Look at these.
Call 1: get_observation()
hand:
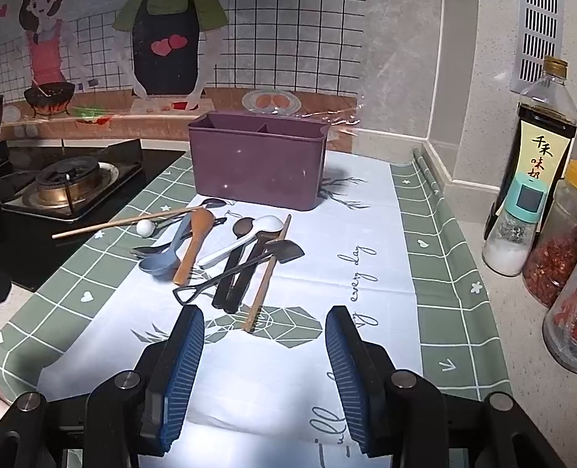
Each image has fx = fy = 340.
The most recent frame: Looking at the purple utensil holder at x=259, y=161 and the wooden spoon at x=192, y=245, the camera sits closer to the wooden spoon.
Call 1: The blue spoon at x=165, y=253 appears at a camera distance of 36.6 centimeters.
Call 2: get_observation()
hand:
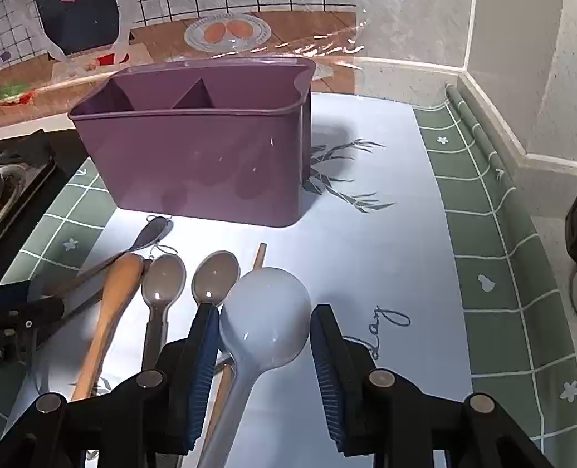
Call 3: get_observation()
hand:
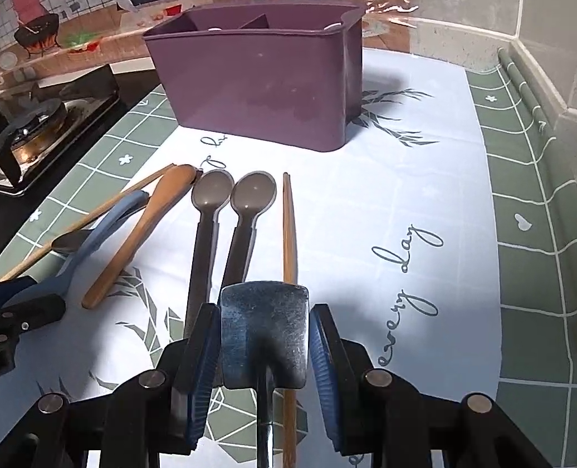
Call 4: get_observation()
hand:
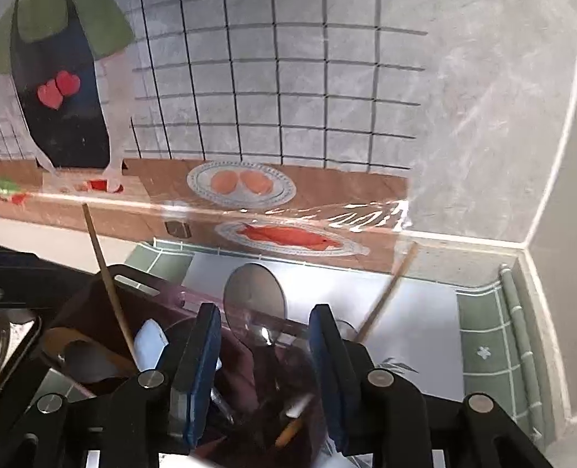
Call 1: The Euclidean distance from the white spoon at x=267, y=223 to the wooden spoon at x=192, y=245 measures 9.6 centimeters.
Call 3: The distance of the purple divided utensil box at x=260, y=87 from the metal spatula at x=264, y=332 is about 19.8 centimeters.
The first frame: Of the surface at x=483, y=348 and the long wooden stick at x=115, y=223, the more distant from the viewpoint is the long wooden stick at x=115, y=223.
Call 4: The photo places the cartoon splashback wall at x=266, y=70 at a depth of 26.6 centimeters.
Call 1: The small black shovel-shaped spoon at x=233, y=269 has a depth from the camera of 35.2 centimeters.
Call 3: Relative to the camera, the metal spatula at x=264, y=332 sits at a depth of 12.0 centimeters.
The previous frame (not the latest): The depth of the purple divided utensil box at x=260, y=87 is 24.9 centimeters.
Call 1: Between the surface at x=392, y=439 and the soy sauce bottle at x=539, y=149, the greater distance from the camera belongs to the soy sauce bottle at x=539, y=149.
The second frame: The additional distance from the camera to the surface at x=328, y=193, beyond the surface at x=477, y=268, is 6.4 centimeters.
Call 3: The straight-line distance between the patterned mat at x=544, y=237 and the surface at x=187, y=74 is 31.5 centimeters.
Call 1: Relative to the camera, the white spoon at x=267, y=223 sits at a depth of 42.3 centimeters.
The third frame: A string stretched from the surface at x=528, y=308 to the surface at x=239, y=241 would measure 18.9 centimeters.
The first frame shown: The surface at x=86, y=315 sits 28.2 centimeters from the camera.
